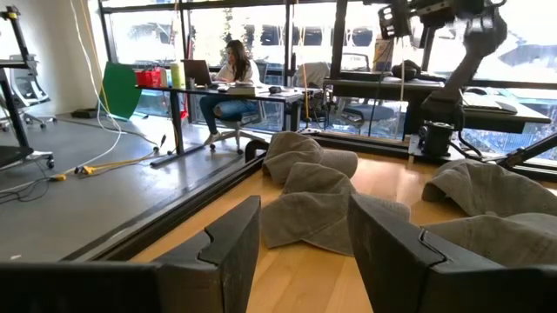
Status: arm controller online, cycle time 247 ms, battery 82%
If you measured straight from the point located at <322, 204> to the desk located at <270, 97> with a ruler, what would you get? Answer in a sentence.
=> A straight line from the point located at <322, 204> to the desk located at <270, 97> would be 2.00 m long.
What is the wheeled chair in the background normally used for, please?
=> It is normally used for sitting on, such as while working at a desk.
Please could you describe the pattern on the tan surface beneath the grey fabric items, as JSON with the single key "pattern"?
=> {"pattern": "wood grain"}
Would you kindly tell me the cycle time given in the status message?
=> 247 ms
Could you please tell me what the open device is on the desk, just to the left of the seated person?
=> A laptop
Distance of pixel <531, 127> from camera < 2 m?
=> yes
